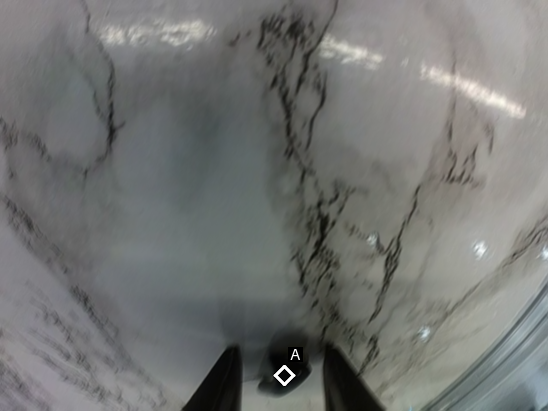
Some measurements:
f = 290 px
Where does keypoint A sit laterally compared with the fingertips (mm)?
Centering the tool tip on keypoint A calls for a sideways translation of 1 millimeter right.
